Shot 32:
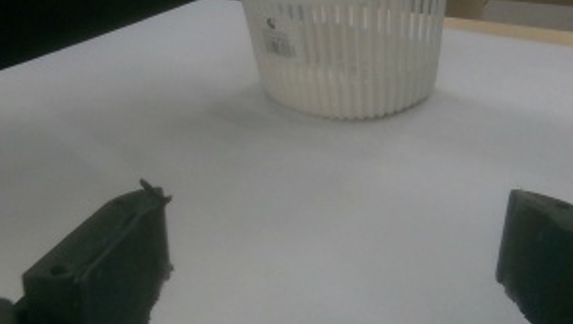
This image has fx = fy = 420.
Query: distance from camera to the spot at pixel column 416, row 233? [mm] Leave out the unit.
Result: 208
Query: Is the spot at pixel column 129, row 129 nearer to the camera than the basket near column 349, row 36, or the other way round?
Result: basket near column 349, row 36
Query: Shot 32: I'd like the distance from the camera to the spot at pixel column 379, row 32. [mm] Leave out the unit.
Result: 266
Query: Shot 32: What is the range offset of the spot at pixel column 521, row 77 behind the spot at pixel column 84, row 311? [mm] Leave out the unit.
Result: 262
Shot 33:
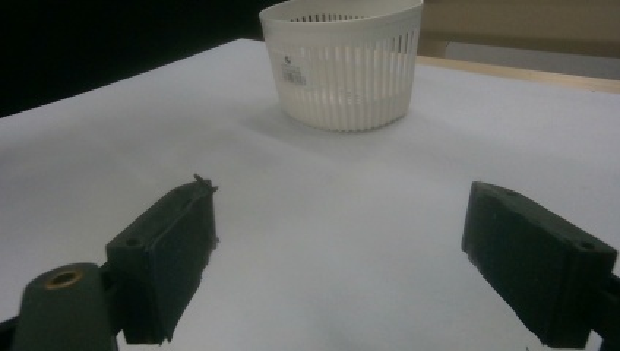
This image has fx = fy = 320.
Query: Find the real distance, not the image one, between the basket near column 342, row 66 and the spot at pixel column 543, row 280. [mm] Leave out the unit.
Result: 229
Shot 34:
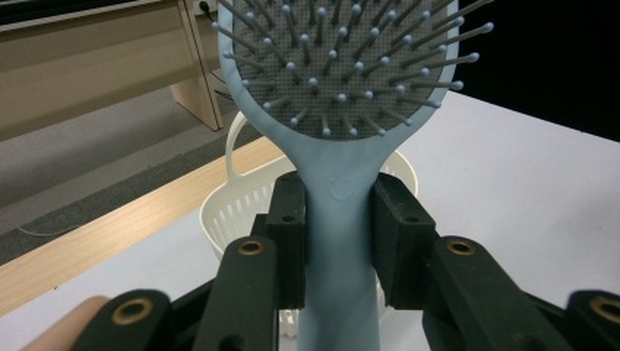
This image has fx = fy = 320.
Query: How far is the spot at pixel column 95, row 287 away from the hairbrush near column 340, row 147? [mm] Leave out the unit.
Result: 319
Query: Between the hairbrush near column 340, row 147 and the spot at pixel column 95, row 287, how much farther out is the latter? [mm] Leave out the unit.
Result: 211
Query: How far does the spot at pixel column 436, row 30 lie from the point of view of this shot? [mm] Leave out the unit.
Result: 79
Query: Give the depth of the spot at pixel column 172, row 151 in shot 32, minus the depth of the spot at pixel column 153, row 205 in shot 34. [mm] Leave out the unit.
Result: -116
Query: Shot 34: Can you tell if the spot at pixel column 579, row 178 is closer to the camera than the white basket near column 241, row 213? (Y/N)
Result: N
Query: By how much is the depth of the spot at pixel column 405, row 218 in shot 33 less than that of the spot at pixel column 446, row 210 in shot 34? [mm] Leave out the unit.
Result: 141
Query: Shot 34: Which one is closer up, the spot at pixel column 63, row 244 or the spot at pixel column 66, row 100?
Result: spot at pixel column 63, row 244
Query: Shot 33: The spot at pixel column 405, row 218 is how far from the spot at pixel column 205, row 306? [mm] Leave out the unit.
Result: 134
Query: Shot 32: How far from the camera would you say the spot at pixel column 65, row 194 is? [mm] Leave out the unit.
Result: 269
